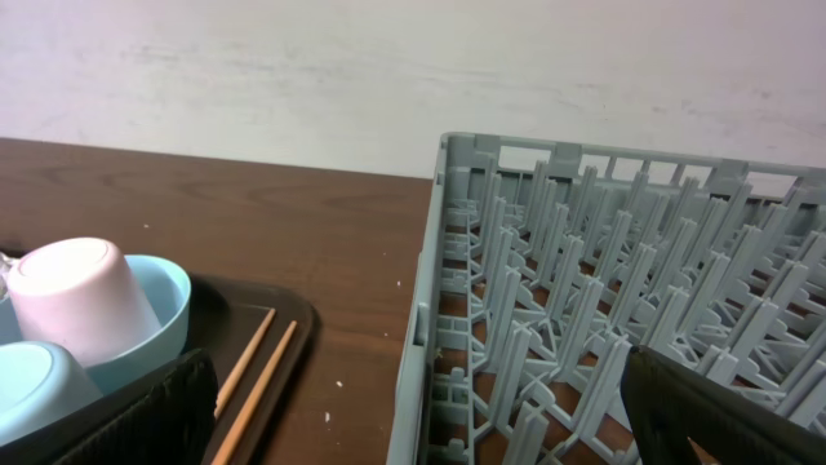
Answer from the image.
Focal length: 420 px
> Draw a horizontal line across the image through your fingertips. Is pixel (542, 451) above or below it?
below
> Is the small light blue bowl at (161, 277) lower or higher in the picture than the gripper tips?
higher
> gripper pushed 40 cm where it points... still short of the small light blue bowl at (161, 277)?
no
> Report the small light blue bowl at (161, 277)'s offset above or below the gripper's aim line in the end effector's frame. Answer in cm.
down: 9.2 cm
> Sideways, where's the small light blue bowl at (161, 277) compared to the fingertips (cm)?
left: 18.9 cm
